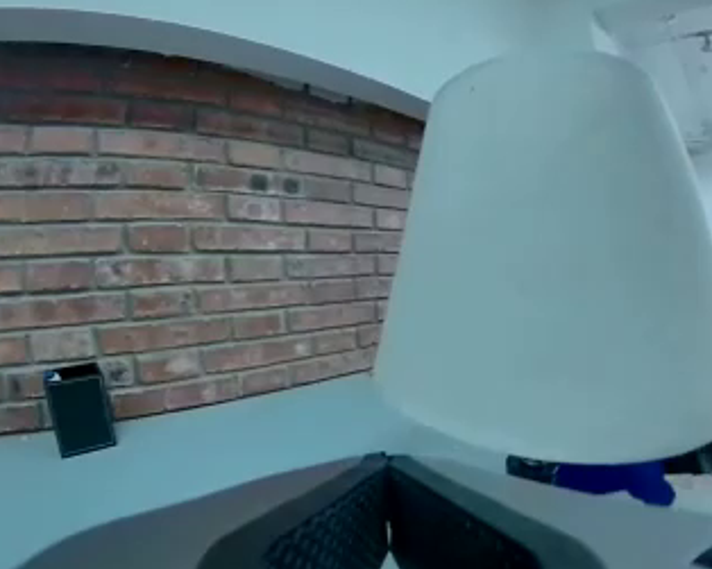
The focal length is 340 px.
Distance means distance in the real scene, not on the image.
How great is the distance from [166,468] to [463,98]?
0.550m

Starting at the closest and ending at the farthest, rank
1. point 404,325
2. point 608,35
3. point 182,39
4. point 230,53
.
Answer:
point 404,325 → point 182,39 → point 230,53 → point 608,35

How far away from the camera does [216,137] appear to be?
638mm

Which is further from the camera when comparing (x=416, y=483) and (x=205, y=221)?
(x=205, y=221)

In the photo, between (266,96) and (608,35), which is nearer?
(266,96)

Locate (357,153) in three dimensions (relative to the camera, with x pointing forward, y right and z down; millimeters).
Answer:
(828, 0, -331)

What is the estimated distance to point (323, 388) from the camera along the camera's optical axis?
748 mm

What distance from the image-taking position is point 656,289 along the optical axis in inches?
3.95

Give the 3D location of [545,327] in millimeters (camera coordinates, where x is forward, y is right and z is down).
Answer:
(115, 70, 16)

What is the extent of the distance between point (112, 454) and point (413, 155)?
0.968m

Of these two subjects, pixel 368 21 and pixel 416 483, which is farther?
pixel 368 21

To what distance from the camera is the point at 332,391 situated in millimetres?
731

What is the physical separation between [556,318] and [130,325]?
2.171ft

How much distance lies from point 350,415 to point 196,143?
1.961 ft

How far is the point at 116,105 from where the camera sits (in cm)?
52.8

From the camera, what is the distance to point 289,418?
601 millimetres

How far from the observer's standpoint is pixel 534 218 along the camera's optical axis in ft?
0.399

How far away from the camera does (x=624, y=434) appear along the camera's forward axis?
9.4 centimetres

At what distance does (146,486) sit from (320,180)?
672 mm

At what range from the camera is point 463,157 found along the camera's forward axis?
0.476 feet

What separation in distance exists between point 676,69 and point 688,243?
4441 mm

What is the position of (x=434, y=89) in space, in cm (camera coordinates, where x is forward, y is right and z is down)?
(79.0, 19.3, -50.1)

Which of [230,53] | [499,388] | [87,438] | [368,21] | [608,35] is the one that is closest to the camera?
[499,388]
